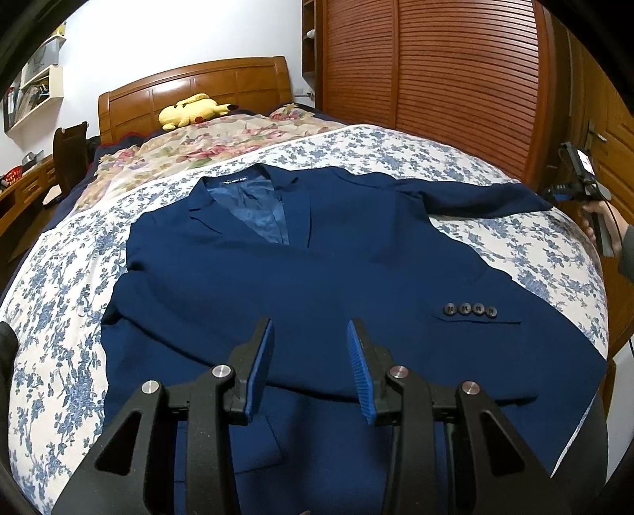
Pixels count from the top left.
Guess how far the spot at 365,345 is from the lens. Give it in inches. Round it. 4
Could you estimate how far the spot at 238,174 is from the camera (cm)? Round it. 47
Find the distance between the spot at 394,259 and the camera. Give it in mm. 275
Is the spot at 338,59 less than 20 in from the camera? No
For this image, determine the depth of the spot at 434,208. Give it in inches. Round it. 15
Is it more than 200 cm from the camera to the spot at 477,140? No
